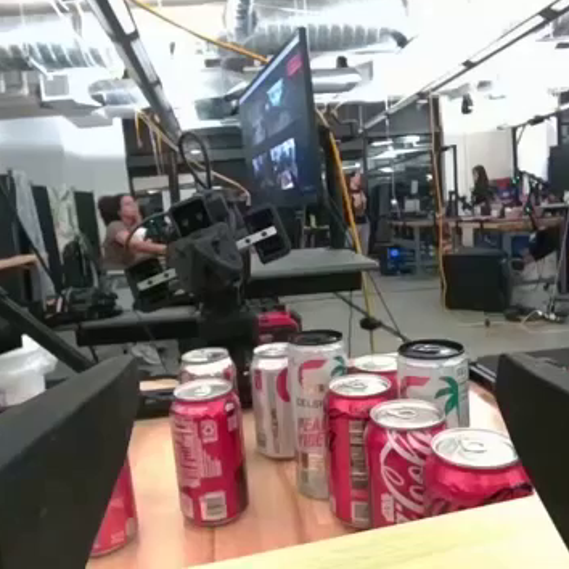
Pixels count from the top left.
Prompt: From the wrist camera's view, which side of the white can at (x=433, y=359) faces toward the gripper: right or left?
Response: Left

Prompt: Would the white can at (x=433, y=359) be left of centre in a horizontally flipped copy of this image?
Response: Yes

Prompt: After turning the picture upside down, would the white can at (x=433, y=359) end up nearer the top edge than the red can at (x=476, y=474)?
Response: No

